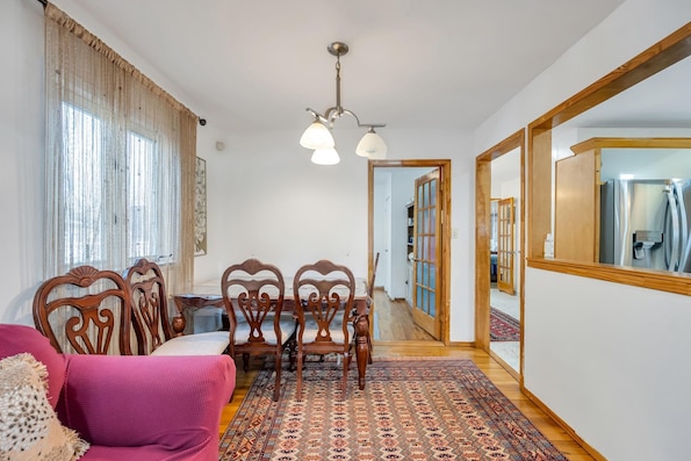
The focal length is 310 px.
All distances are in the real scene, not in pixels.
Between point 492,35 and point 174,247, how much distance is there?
8.80 ft

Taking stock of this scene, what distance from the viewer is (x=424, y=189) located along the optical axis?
404 centimetres

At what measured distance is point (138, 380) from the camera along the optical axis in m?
1.14

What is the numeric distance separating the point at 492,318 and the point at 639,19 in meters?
3.74

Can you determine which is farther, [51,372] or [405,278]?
[405,278]

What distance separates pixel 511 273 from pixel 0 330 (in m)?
6.79

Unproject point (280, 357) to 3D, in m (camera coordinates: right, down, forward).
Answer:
(-0.47, 0.92, 2.27)

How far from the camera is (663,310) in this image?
131cm

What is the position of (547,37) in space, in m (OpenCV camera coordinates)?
(1.18, -1.12, 1.85)

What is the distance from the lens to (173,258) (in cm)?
257

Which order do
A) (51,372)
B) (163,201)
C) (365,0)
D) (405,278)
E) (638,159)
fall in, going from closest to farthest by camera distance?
(51,372) → (365,0) → (163,201) → (638,159) → (405,278)

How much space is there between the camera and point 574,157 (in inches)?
117

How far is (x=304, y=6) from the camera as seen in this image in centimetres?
162

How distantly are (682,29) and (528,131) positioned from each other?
3.59 feet

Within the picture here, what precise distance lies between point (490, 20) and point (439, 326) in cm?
287

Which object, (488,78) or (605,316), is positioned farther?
(488,78)

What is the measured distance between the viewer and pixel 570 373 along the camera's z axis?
186cm

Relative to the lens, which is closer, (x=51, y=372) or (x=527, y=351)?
(x=51, y=372)

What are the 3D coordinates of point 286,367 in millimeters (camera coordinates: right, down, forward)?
(-529, 1231, 2798)

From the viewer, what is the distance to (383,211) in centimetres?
715

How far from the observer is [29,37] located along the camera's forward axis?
1.46 metres

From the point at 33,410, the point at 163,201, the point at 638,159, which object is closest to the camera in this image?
the point at 33,410

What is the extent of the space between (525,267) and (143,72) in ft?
10.2
